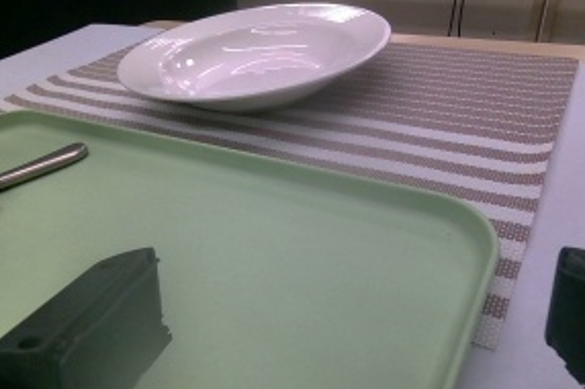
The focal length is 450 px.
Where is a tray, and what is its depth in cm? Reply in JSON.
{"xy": [326, 267], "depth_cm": 19.2}
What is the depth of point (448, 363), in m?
0.15
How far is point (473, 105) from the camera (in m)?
0.30
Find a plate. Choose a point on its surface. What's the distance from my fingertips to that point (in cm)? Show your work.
Where the fingertips would meet: at (349, 263), depth ≈ 11.2 cm
Plate: at (244, 60), depth ≈ 39.4 cm
Ahead = object depth − fingertip depth = 39.4 − 11.2 = 28.2 cm
Right of the fingertips ≈ -7.1 cm
Down from the fingertips ≈ -16.3 cm
Distance = √(ahead² + right² + down²) = √(28.2² + (-7.1)² + (-16.3)²) = 33.3 cm
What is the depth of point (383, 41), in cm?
31.4
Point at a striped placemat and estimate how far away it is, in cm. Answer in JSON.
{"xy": [436, 119], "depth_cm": 28.7}
